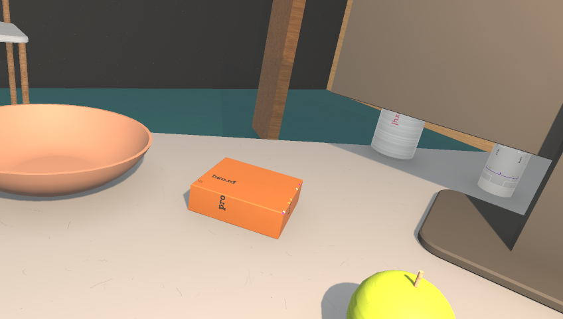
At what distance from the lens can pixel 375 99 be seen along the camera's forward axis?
16.43 inches

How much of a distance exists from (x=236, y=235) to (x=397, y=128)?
336 mm

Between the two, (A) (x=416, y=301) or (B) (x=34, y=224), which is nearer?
(A) (x=416, y=301)

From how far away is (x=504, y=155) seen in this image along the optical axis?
1.650ft

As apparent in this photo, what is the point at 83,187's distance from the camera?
295 millimetres

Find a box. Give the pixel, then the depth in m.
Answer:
[246, 197], 0.323 m

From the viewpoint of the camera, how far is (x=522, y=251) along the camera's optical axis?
0.354 meters

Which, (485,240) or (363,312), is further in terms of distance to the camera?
(485,240)

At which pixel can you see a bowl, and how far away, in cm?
(66, 148), 38.5 cm

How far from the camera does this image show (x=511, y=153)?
1.631ft

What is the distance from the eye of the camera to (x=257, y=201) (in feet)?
1.047

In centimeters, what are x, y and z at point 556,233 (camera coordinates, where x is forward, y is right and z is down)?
(33.6, 25.0, 6.7)

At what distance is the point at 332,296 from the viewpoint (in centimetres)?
26.9

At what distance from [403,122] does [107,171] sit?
16.14 inches

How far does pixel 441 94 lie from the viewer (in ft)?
1.251

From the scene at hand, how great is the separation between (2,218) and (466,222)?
1.399 feet

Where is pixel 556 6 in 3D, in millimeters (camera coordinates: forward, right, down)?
(319, 237, -131)

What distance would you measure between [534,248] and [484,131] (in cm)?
11.9

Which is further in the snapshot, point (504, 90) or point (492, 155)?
point (492, 155)
